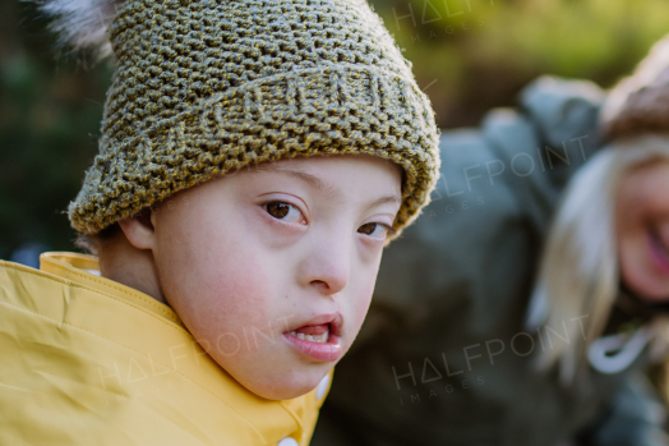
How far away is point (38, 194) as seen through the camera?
2.78 m

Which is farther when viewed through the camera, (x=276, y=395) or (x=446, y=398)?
(x=446, y=398)

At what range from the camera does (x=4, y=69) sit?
2733 mm

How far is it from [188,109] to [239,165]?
9 centimetres

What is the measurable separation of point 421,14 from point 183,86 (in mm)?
3279

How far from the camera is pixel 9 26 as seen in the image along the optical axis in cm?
288

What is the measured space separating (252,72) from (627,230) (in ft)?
3.80

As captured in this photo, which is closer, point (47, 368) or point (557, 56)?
point (47, 368)

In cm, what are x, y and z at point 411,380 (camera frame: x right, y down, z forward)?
(16, 33, 190)

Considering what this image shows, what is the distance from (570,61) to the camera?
4116mm

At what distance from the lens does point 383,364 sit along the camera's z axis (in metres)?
1.88

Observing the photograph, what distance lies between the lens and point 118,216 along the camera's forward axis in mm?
1069

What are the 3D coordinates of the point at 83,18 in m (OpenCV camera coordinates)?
(-0.32, -0.26, 1.24)

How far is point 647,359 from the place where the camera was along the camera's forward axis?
7.66 ft

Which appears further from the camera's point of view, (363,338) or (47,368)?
(363,338)

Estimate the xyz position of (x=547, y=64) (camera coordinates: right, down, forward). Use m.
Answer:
(0.96, -0.70, 4.19)

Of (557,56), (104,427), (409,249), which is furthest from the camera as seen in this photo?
(557,56)

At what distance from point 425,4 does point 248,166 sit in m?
3.33

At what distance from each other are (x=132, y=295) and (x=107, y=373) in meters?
0.09

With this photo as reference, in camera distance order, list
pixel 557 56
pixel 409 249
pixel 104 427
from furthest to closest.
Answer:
pixel 557 56, pixel 409 249, pixel 104 427

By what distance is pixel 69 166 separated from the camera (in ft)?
9.03

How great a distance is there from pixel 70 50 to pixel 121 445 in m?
0.76

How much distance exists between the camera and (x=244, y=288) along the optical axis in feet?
3.27
